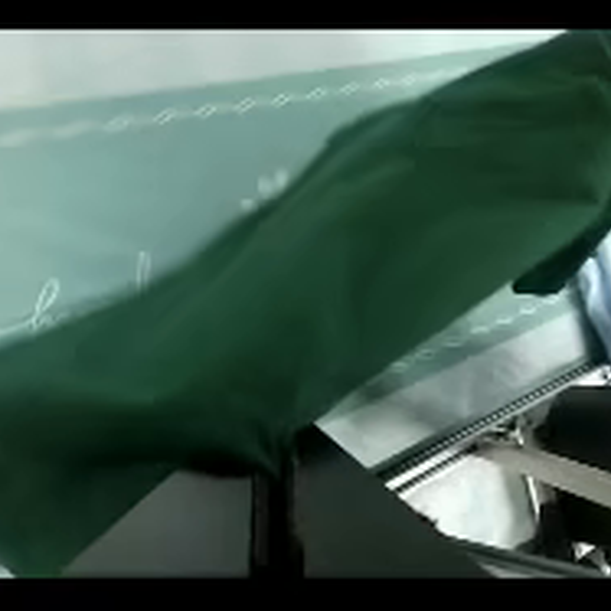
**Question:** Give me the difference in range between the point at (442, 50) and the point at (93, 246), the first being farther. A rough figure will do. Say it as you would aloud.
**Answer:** twenty-two centimetres

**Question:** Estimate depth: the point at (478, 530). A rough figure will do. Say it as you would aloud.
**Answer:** sixty-six centimetres

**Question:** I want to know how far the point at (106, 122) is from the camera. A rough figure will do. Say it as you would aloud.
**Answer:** fifty-two centimetres

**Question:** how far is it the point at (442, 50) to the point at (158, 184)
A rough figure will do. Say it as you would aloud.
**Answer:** thirty-two centimetres

